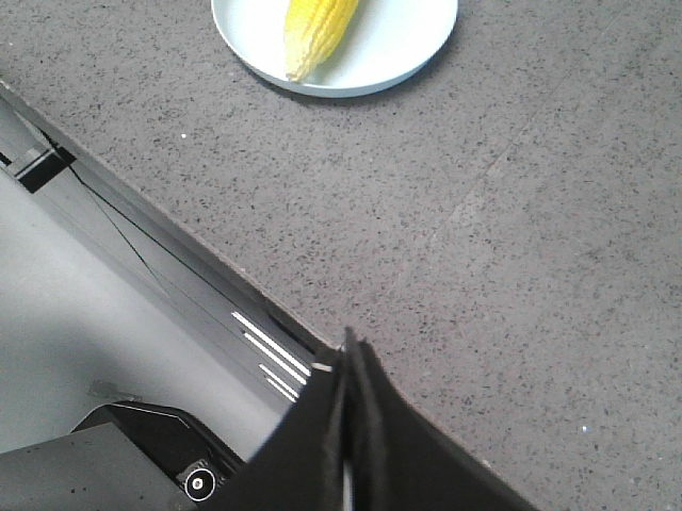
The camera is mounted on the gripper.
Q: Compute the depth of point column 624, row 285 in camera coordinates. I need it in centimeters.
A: I'd estimate 31.9 centimeters.
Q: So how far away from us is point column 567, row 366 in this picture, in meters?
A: It's roughly 0.297 meters from the lens.
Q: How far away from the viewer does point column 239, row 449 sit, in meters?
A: Depth: 1.063 meters.
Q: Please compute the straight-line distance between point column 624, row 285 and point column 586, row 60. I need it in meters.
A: My estimate is 0.184 meters.
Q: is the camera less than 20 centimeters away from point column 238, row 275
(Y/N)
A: N
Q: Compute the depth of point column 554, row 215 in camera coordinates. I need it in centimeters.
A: Roughly 34.0 centimeters.
